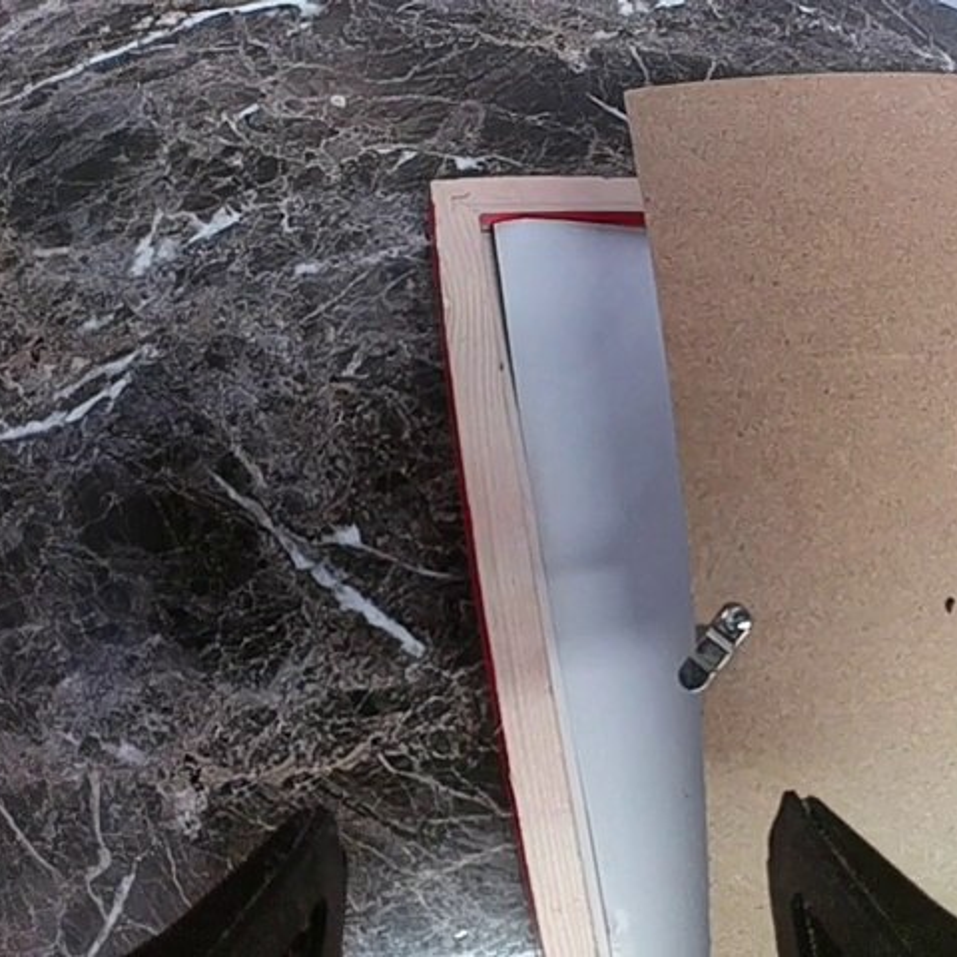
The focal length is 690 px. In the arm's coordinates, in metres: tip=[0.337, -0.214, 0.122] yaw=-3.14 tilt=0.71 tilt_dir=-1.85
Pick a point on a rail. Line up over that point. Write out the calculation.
Rail: at (501, 559)
Spot straight below the gripper: (475, 753)
Gap right in the image ≈ 0.006 m
Gap up in the image ≈ 0.057 m
Image right, in the arm's axes = (cos(yaw), sin(yaw)) = (cos(-3.14), sin(-3.14)) = (-1.000, -0.002)
Image up, in the arm's axes = (-sin(yaw), cos(yaw)) = (0.002, -1.000)
Move = gap right × image right + gap up × image up = 0.006 × (-1.000, -0.002) + 0.057 × (0.002, -1.000) = (-0.006, -0.057) m
Target = tip + move = (0.337, -0.214) + (-0.006, -0.057) = (0.331, -0.271) m
Distance to move = √((-0.006)² + (-0.057)²) = 0.057 m
Lined up before the move (within 0.02 m)? 0.057 ≥ 0.02, so no
